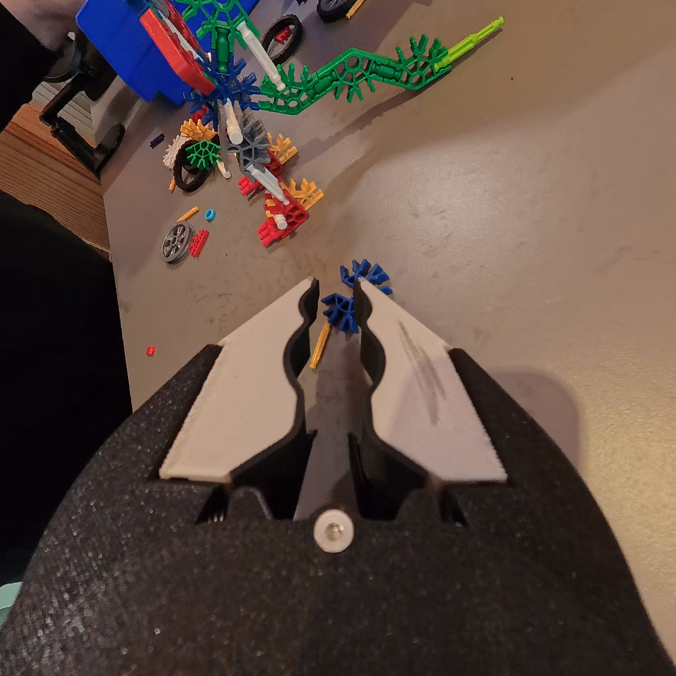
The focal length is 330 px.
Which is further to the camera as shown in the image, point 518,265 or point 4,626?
point 518,265

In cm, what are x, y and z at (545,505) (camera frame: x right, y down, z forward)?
(3.7, 2.9, 6.1)

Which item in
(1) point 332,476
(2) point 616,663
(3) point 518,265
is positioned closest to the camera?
(2) point 616,663

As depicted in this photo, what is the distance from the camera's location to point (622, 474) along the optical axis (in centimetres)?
10.4

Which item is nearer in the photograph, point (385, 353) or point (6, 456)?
point (385, 353)

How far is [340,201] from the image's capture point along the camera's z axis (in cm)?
19.5

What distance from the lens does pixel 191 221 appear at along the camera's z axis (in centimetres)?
28.1

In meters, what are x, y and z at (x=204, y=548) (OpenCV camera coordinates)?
(-0.020, 0.031, 0.051)

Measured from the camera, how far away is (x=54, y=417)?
0.263 m

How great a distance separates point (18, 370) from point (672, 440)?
365 mm

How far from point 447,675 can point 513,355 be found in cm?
10.7

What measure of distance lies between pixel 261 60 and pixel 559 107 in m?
0.141

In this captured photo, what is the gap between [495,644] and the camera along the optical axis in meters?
0.044

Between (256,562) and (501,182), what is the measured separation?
0.539ft

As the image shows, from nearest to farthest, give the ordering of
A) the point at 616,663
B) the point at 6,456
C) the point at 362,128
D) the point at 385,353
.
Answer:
the point at 616,663
the point at 385,353
the point at 362,128
the point at 6,456

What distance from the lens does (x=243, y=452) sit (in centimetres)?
6.9

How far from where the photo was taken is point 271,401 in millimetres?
79

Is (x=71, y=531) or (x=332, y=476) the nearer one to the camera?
(x=71, y=531)

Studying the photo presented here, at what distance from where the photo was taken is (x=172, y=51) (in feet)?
0.407

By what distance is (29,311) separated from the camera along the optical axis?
264 millimetres

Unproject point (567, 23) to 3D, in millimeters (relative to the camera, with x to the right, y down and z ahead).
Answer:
(107, -148, 147)

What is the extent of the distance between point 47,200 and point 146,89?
56.5 cm

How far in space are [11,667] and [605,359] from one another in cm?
15.1
